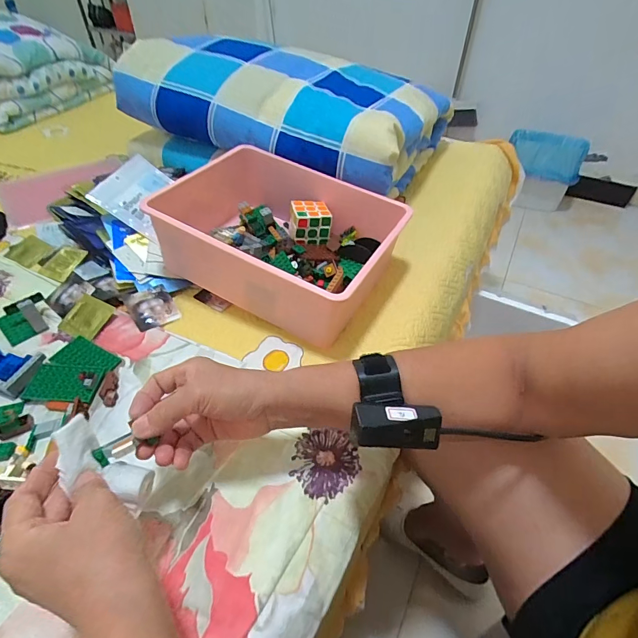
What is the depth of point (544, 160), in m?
1.58
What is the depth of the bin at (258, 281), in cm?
58.2
